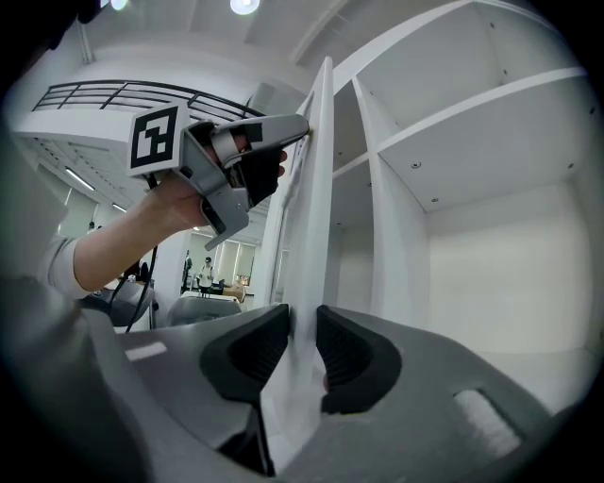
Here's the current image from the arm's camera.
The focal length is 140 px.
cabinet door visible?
yes
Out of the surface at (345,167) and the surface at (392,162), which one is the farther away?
the surface at (345,167)
